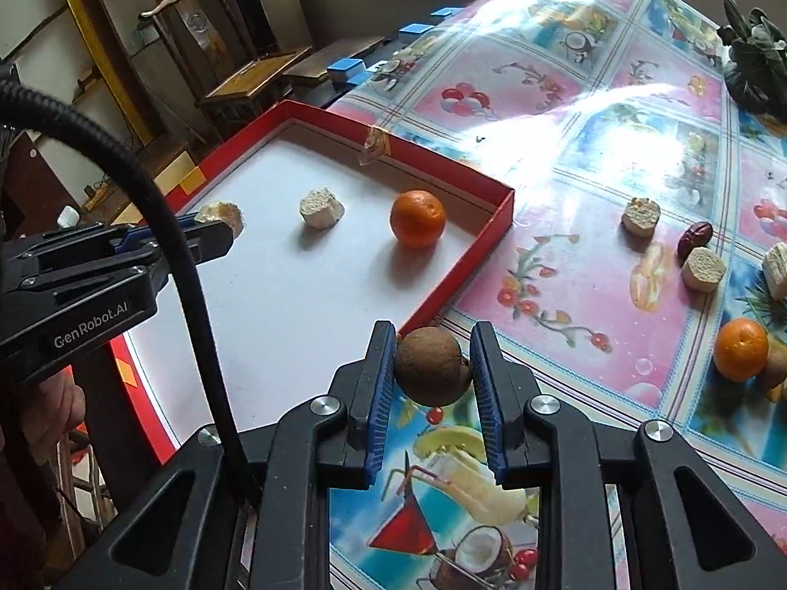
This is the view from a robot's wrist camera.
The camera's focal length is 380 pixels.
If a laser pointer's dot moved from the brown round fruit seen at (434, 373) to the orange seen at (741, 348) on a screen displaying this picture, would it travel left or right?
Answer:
Right.
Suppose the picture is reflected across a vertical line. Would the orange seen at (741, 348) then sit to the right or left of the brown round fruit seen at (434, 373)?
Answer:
Left.
